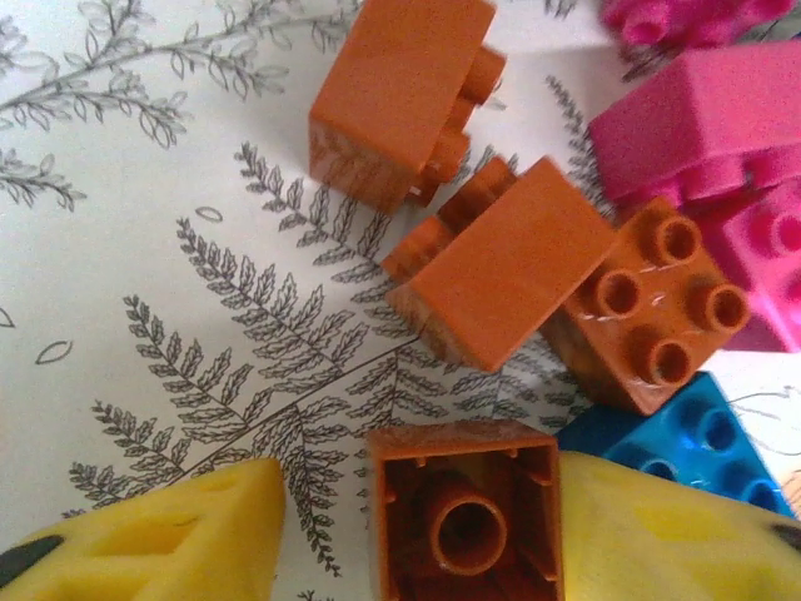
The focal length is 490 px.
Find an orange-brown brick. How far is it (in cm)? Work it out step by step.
Location: (657, 307)
Opposite edges: (577, 379), (707, 252)
Size in pixels = sqrt((707 - 577)^2 + (379 - 252)^2) = 182 px
Physical size: about 3.6 cm
Distance from the camera = focal length * physical size / size in pixels = 490 * 3.6 / 182 = 9.7 cm
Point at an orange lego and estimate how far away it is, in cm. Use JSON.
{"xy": [409, 75], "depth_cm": 7.5}
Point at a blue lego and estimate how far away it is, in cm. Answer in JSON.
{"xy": [693, 443], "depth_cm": 9.0}
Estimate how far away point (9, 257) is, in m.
0.091
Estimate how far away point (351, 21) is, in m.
0.106
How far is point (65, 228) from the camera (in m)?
0.093
